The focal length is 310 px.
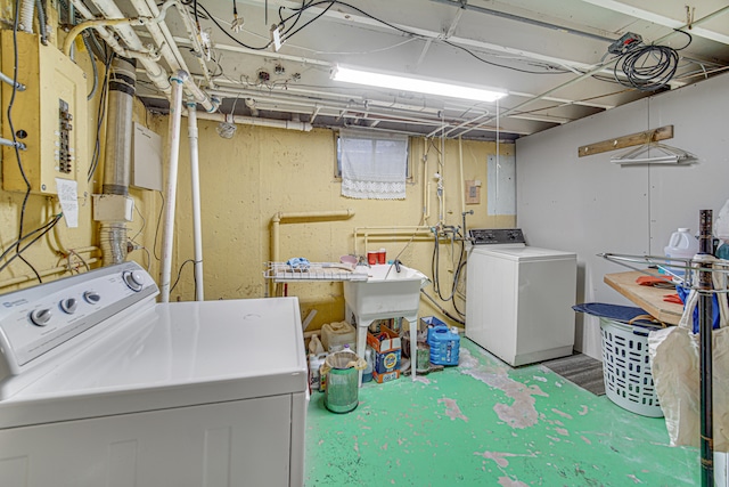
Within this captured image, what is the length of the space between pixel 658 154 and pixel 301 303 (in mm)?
3221

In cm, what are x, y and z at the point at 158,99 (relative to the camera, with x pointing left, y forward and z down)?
(170, 259, -119)

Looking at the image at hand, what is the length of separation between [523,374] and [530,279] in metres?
0.80

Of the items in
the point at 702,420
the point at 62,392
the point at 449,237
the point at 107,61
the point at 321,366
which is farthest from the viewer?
the point at 449,237

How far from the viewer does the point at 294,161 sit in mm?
3037

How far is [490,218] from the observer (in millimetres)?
3705

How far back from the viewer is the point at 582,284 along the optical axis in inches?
118

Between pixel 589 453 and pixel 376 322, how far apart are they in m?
1.78

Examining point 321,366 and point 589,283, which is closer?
point 321,366

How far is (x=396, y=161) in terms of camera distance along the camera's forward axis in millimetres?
3305

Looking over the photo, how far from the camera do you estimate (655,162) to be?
2.39 metres

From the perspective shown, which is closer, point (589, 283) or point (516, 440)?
point (516, 440)

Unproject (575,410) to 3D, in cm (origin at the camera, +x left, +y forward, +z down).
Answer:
(-147, 217, 115)

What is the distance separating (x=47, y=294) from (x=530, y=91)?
3.03 meters

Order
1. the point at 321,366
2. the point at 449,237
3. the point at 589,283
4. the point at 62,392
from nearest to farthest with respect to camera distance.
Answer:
1. the point at 62,392
2. the point at 321,366
3. the point at 589,283
4. the point at 449,237

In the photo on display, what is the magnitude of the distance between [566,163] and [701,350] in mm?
2427

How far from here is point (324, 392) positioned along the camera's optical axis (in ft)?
7.87

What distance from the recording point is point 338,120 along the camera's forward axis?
3.09m

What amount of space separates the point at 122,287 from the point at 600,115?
3.71 meters

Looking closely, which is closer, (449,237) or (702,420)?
(702,420)

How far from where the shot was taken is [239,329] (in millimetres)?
1202

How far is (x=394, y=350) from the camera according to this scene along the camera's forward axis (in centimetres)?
261

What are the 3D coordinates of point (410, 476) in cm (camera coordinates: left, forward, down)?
(-24, 163, 122)
